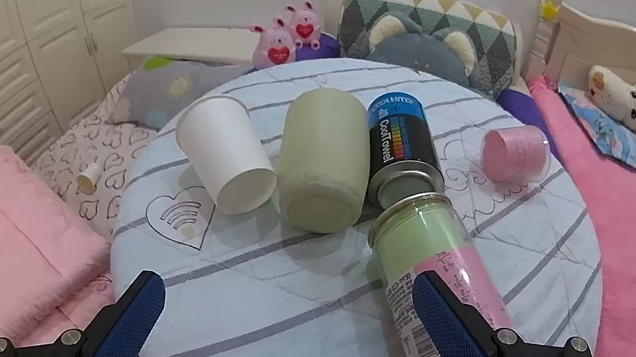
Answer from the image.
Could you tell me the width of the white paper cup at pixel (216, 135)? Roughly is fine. 57 millimetres
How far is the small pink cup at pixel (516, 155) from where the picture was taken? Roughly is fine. 239 millimetres
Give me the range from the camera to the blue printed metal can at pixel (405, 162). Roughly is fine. 210 millimetres
